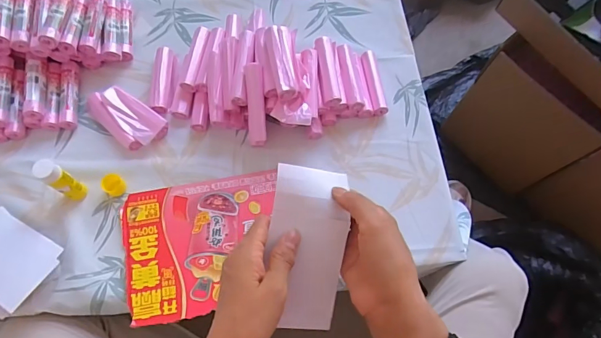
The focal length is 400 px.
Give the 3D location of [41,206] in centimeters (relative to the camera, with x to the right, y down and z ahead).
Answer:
(-39.7, 5.7, 60.8)

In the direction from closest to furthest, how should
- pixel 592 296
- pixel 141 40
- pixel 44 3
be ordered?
pixel 44 3
pixel 141 40
pixel 592 296

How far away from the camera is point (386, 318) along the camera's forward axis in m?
0.335

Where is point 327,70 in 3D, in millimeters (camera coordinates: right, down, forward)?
(46, -165, 662)

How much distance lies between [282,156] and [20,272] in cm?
40.3

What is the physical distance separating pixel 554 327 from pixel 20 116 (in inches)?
49.14

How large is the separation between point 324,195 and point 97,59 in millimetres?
542

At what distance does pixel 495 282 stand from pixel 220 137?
1.593 feet

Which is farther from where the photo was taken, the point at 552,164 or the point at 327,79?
the point at 552,164

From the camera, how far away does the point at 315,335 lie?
3.335 ft

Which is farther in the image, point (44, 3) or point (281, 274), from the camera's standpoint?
point (44, 3)

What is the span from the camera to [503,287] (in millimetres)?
566

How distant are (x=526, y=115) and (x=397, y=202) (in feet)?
1.631

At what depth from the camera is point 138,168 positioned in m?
0.652

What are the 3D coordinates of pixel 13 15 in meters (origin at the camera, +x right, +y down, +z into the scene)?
(-0.462, -0.246, 0.639)

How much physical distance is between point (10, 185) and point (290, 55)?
48.2 centimetres

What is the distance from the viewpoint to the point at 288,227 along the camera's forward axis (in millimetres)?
384

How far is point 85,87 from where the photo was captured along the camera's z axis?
2.311ft

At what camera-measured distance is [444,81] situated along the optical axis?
1240 mm

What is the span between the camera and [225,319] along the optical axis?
1.093 ft

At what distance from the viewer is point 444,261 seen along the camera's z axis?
61.7 centimetres

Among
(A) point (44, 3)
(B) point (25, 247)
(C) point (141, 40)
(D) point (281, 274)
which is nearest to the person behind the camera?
(D) point (281, 274)

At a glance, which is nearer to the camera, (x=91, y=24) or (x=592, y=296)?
(x=91, y=24)
